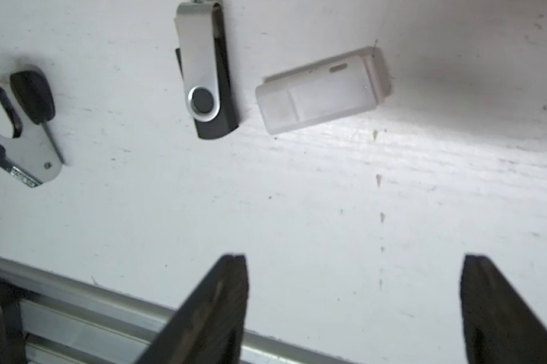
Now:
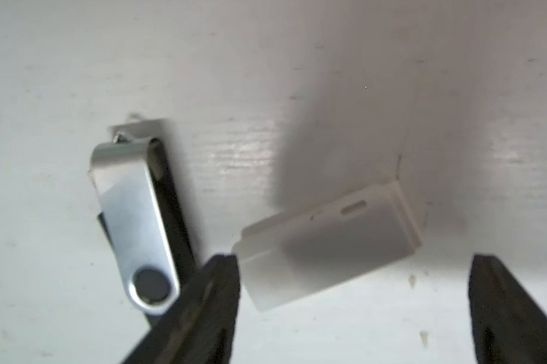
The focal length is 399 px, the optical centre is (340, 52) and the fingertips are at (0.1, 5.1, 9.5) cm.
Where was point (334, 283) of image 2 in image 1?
[321, 121]
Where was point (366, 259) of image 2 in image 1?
[343, 106]
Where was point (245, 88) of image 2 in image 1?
out of view
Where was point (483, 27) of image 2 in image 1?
out of view
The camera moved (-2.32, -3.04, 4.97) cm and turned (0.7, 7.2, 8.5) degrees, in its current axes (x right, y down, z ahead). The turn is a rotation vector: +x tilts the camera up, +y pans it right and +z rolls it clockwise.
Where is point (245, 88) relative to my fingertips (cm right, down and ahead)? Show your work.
Same point in image 1: out of view, so can't triangulate
Depth by eye ≈ 11.2 cm
Right of the camera = (x - centre x) * depth / focal length = (245 - 340) * 11.2 / 399 = -2.7 cm
Down from the camera = (y - centre y) * depth / focal length = (88 - 52) * 11.2 / 399 = 1.0 cm
Offset = (right, down, depth) - fingertips = (-2.7, 1.0, 11.2) - (0.1, 5.1, 9.5) = (-2.8, -4.1, 1.7) cm
Between the fingers? no
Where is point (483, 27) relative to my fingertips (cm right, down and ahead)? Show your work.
Same point in image 1: out of view, so can't triangulate
Depth by eye ≈ 10.5 cm
Right of the camera = (x - centre x) * depth / focal length = (483 - 340) * 10.5 / 399 = 3.8 cm
Down from the camera = (y - centre y) * depth / focal length = (27 - 52) * 10.5 / 399 = -0.7 cm
Offset = (right, down, depth) - fingertips = (3.8, -0.7, 10.5) - (0.1, 5.1, 9.5) = (3.7, -5.8, 1.0) cm
Between the fingers? no
